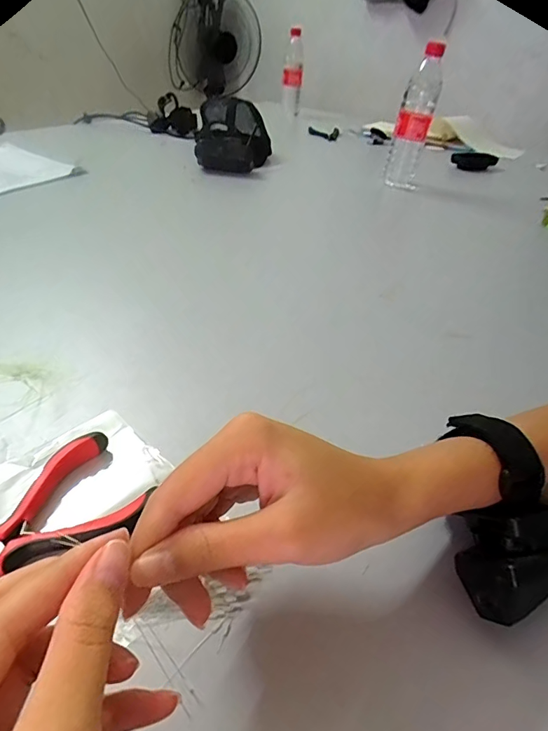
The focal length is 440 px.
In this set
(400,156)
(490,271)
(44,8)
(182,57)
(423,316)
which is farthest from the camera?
(182,57)

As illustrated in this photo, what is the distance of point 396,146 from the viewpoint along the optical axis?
84.1 cm

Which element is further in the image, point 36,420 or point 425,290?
point 425,290

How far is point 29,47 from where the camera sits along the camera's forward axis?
66.13 inches

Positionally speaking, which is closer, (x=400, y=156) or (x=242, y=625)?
(x=242, y=625)

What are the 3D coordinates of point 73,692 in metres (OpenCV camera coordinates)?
(-0.051, 0.084, 0.113)

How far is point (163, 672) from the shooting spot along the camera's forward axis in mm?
197

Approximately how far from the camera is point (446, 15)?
6.438 ft

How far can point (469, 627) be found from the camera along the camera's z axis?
0.728 feet

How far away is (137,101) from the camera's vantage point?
201.1cm

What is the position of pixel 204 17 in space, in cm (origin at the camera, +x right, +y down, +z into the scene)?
(-34.2, -172.3, 219.1)

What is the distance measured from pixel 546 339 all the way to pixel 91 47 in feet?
6.62

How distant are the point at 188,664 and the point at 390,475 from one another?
4.92 inches

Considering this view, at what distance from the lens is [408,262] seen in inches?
43.36

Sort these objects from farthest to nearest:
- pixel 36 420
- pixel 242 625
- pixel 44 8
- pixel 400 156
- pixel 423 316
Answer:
1. pixel 44 8
2. pixel 423 316
3. pixel 400 156
4. pixel 36 420
5. pixel 242 625

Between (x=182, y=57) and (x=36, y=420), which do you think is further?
(x=182, y=57)

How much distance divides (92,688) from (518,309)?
118.2 cm

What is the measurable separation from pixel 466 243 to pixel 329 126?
0.61 metres

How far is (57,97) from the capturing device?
179.2 centimetres

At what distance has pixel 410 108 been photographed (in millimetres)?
814

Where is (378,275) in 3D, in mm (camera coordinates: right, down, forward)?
(287, -247, 1213)

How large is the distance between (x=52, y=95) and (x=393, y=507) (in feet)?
7.15

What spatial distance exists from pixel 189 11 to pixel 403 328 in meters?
2.01
